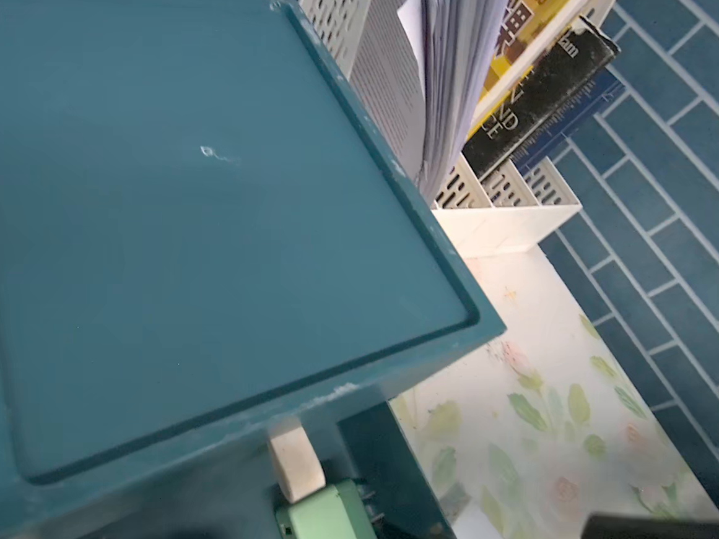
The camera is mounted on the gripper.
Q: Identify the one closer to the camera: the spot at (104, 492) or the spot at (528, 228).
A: For the spot at (104, 492) versus the spot at (528, 228), closer to the camera is the spot at (104, 492).
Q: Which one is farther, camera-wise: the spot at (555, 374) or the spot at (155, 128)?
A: Of the pair the spot at (555, 374) and the spot at (155, 128), the one farther out is the spot at (555, 374).
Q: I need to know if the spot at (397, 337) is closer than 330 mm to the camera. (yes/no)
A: yes
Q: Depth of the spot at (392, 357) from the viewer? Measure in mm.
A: The estimated depth of the spot at (392, 357) from the camera is 150 mm.
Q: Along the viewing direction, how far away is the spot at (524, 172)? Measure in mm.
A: Along the camera's viewing axis, the spot at (524, 172) is 634 mm out.
